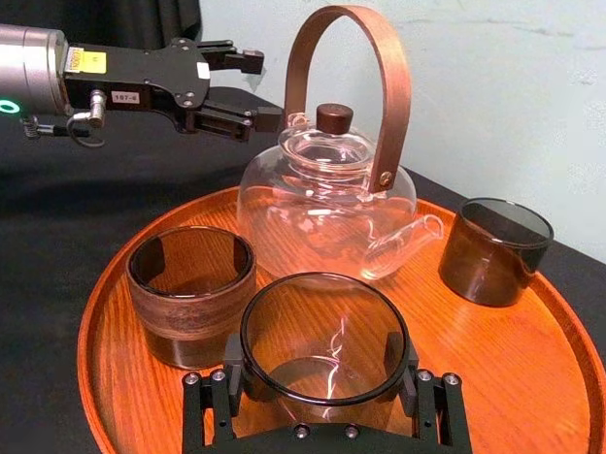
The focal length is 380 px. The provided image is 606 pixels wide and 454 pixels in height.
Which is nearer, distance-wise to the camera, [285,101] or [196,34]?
[285,101]

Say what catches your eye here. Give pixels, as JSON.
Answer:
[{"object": "glass", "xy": [322, 327]}]

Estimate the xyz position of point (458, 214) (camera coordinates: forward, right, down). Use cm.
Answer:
(28.6, 11.7, -0.9)

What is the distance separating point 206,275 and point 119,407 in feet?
0.309

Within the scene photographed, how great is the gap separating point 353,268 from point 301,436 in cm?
15.3

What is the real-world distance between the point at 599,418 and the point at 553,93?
290 mm

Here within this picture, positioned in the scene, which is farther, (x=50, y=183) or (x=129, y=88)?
(x=50, y=183)

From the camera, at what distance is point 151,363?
0.225 m

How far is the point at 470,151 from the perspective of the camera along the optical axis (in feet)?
1.460

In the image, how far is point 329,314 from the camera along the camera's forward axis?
0.191 meters

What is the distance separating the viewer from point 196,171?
461 millimetres

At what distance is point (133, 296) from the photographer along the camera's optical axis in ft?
0.668

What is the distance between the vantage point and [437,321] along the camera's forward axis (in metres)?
0.271

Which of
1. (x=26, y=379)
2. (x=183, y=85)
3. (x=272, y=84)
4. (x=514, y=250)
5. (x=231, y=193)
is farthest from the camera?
(x=272, y=84)

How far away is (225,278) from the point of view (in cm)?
26.0

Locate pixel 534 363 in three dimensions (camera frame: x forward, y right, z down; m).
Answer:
(0.244, 0.150, 0.088)

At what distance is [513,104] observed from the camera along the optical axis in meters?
0.392

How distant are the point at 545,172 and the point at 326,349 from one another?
32.3 centimetres
